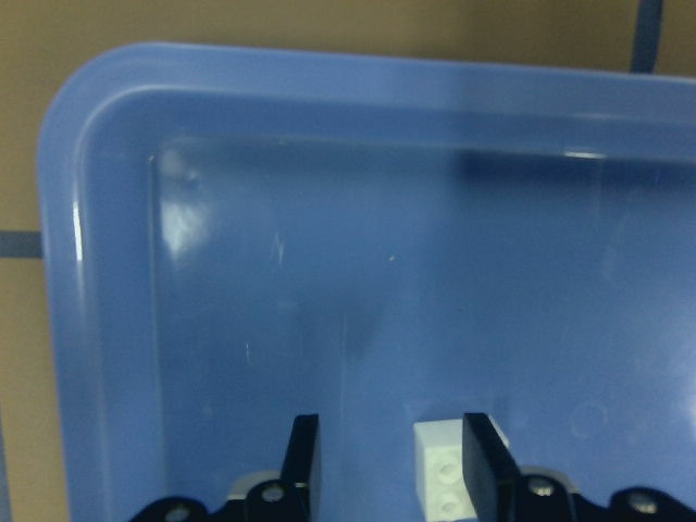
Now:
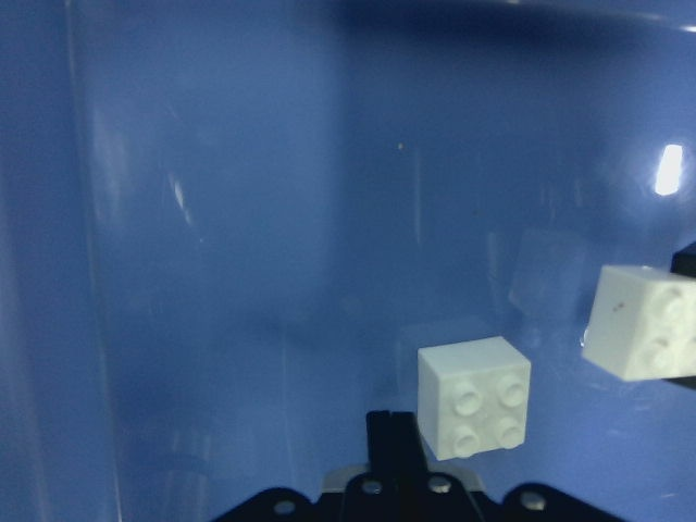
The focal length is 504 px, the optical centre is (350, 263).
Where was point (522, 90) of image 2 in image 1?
[496, 214]
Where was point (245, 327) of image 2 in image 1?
[270, 397]
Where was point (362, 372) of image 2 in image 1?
[366, 439]
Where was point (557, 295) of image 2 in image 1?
[540, 382]
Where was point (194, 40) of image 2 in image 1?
[238, 187]
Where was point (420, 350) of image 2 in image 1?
[415, 424]
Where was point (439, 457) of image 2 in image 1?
[427, 519]
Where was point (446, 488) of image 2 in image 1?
on the gripper
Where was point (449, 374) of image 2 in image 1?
[433, 448]
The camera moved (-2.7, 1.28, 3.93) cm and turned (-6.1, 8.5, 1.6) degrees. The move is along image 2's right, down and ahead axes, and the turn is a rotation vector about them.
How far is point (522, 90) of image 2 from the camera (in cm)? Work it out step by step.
Match in image 1: (496, 214)
Lens distortion: small
With the camera's turn undone = (496, 214) rotated by (6.1, -8.5, -1.6) degrees = (417, 158)
Shift in x = 417 − 522 = -105 px
Pixels from centre = 417 − 350 = 67 px
Depth = (focal length × move right − pixels from centre × move ahead) ÷ shift = (504 × (-2.7) − 67 × 3.93) ÷ (-105) = (-1360.8 − 263.31) ÷ (-105) = -1624.11 ÷ (-105) = 15.5 cm
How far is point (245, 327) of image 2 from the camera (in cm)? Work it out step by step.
Match in image 1: (270, 397)
Lens distortion: small
With the camera's turn undone = (270, 397) rotated by (6.1, -8.5, -1.6) degrees = (197, 348)
Shift in x = 197 − 245 = -48 px
Pixels from centre = 197 − 350 = -153 px
Depth = (focal length × move right − pixels from centre × move ahead) ÷ shift = (504 × (-2.7) − (-153) × 3.93) ÷ (-48) = (-1360.8 − (-601.29)) ÷ (-48) = -759.51 ÷ (-48) = 15.8 cm
